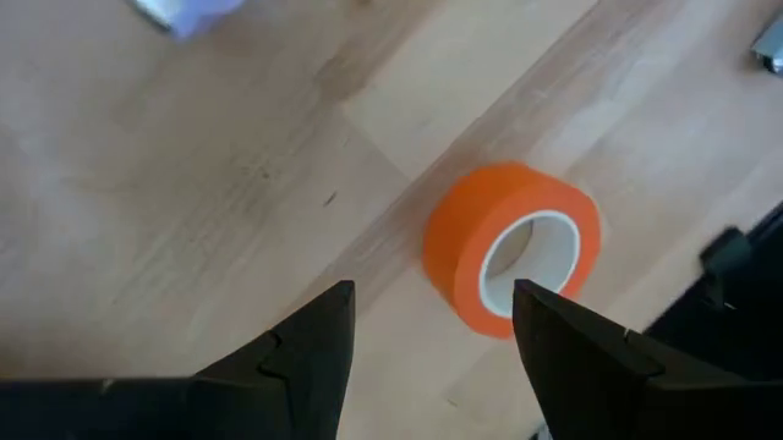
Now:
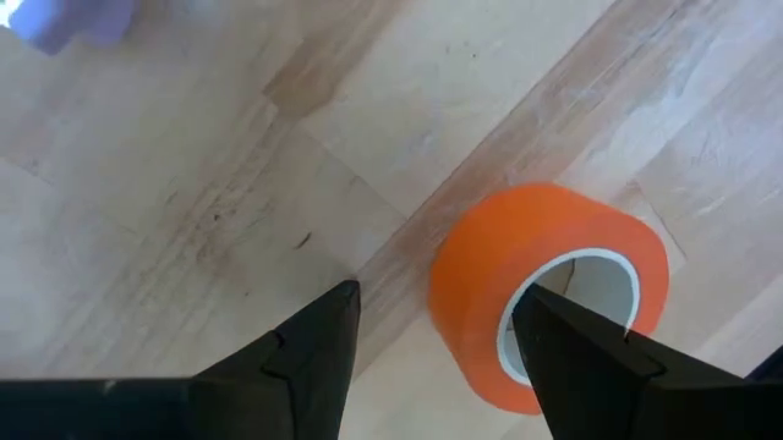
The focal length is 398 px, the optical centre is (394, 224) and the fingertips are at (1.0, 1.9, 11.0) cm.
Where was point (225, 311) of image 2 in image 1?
[264, 253]
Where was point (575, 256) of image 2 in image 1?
[535, 216]
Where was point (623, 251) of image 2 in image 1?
[569, 213]
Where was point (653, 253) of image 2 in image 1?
[590, 216]
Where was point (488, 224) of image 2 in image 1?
[473, 187]
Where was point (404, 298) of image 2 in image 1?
[404, 247]
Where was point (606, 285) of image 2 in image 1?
[556, 239]
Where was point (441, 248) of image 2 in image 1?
[435, 207]
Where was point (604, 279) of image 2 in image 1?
[556, 234]
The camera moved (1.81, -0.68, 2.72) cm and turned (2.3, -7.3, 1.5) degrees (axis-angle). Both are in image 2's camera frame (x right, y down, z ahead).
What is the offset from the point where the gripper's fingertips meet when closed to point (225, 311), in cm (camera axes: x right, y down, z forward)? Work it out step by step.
Match in image 1: (264, 253)
Lens distortion: small
Corrected for the turn = (264, 253) rotated by (-2.3, 7.3, -1.5) degrees = (319, 271)
Disparity in x = 319 - 225 = 94 px
Pixels from centre = 319 - 394 = -75 px
Depth = (focal length * move right - pixels from centre * move ahead) / disparity = (398 * 1.81 - (-75) * 2.72) / 94 = (720.38 - (-204)) / 94 = 924.38 / 94 = 9.8 cm
Right of the camera = (x - centre x) * depth / focal length = (225 - 394) * 9.8 / 398 = -4.2 cm
Down from the camera = (y - centre y) * depth / focal length = (311 - 224) * 9.8 / 398 = 2.1 cm
Offset = (right, down, depth) - fingertips = (-4.2, 2.1, 9.8) - (1.0, 1.9, 11.0) = (-5.2, 0.2, -1.2) cm
Would the fingertips close on that exact spot? no
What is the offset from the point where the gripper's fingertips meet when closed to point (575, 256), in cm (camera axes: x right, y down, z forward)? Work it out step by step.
Match in image 1: (535, 216)
Lens distortion: small
Corrected for the turn = (535, 216) rotated by (-2.3, 7.3, -1.5) degrees = (595, 227)
Disparity in y = 227 - 256 = -29 px
Pixels from centre = 227 - 224 = 3 px
Depth = (focal length * move down - pixels from centre * move ahead) / disparity = (398 * (-0.68) - 3 * 2.72) / (-29) = (-270.64 - 8.16) / (-29) = -278.8 / (-29) = 9.6 cm
Right of the camera = (x - centre x) * depth / focal length = (575 - 394) * 9.6 / 398 = 4.4 cm
Down from the camera = (y - centre y) * depth / focal length = (256 - 224) * 9.6 / 398 = 0.8 cm
Offset = (right, down, depth) - fingertips = (4.4, 0.8, 9.6) - (1.0, 1.9, 11.0) = (3.4, -1.1, -1.4) cm
Would the fingertips close on that exact spot? maybe
